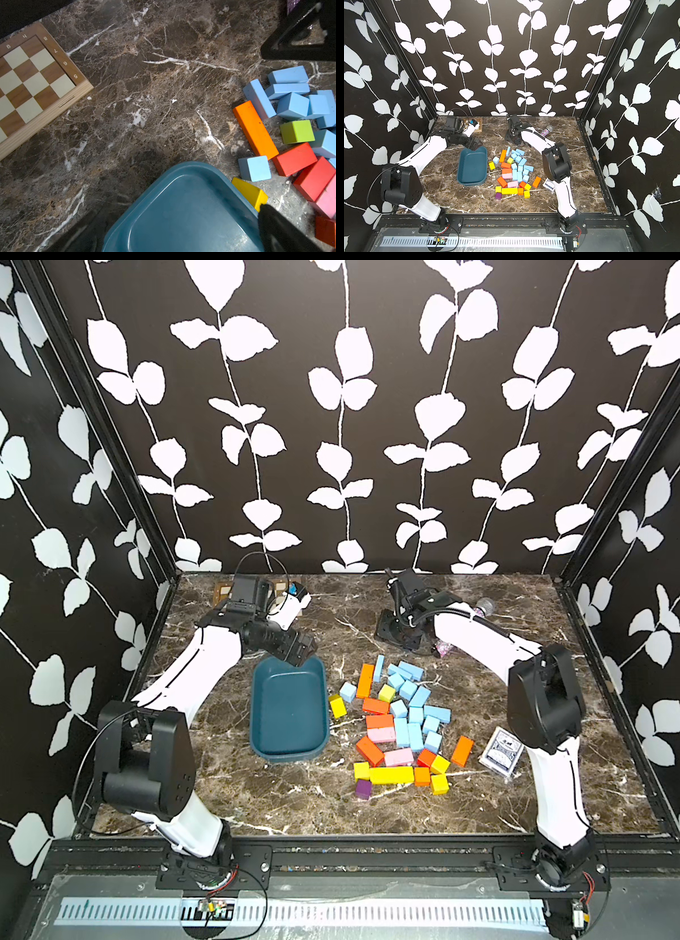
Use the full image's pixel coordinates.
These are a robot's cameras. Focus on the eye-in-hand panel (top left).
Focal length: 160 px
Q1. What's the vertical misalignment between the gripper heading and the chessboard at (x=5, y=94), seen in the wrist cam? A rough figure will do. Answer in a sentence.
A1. The vertical component of the chessboard at (x=5, y=94)'s offset from the gripper axis, in the wrist image, is 2 centimeters up.

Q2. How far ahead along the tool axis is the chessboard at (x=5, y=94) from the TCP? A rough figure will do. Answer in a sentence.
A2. To be level with the chessboard at (x=5, y=94), the gripper must still advance 15 centimeters.

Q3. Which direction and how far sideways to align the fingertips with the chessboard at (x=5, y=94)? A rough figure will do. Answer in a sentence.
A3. The side-to-side move that centers the gripper on the chessboard at (x=5, y=94) is 24 centimeters to the left.

